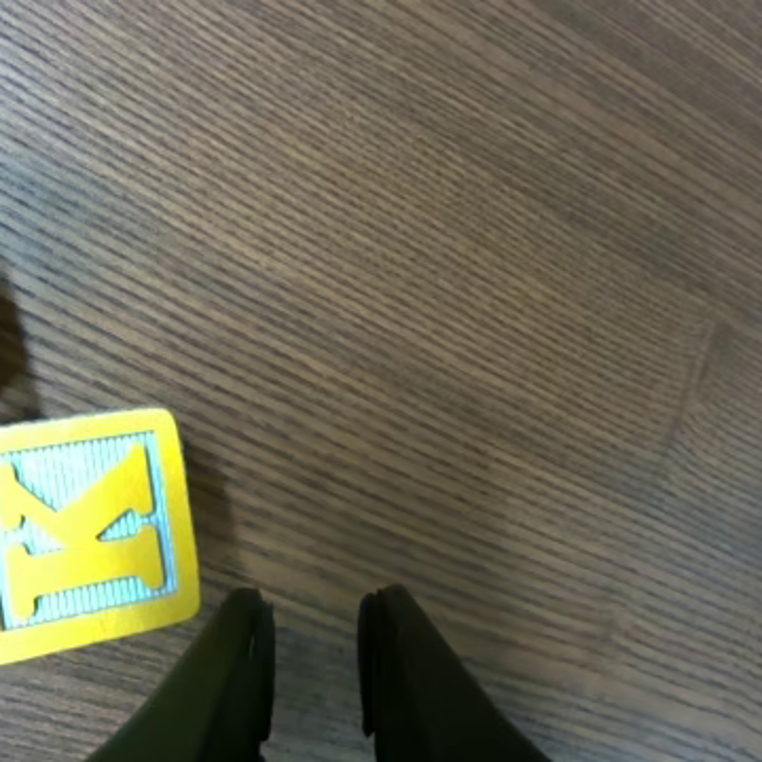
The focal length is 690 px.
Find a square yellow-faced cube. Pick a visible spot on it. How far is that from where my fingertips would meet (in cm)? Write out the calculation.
Where the fingertips would meet: pixel (320, 625), depth ≈ 9.5 cm
Square yellow-faced cube: pixel (64, 487), depth ≈ 9.0 cm
Forward = object depth - fingertip depth = 9.0 - 9.5 = -0.5 cm
Right of the fingertips ≈ -3.4 cm
Down from the fingertips ≈ -2.0 cm
Distance = sqrt(forward^2 + right^2 + down^2) = sqrt((-0.5)^2 + (-3.4)^2 + (-2.0)^2) = 4.0 cm
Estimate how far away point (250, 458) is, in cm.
12.9
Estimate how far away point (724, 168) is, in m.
0.17
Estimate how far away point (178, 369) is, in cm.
12.5
